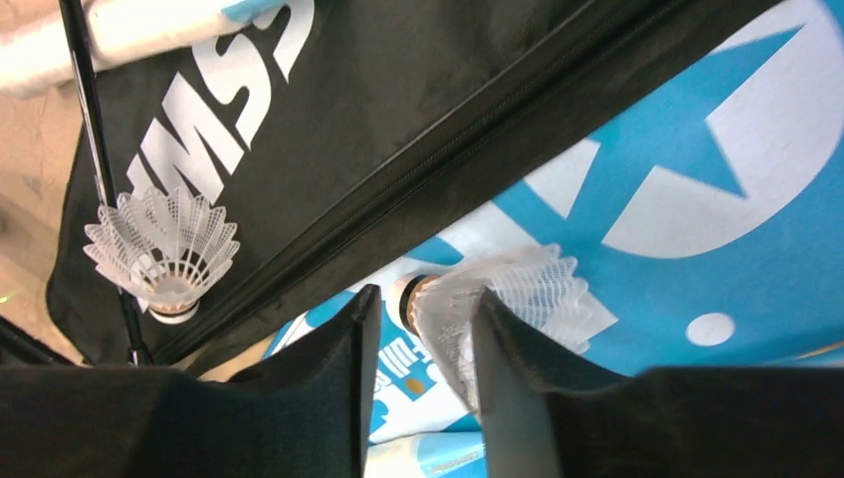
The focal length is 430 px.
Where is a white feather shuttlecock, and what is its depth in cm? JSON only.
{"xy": [162, 249], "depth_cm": 21.2}
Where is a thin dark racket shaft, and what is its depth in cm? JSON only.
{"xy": [80, 42], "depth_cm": 17.2}
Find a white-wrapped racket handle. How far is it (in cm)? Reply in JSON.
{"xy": [138, 29], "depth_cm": 16.6}
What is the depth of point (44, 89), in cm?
21.2
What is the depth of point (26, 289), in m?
0.35
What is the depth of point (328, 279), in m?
0.21
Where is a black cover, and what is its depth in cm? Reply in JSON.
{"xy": [444, 92], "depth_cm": 15.1}
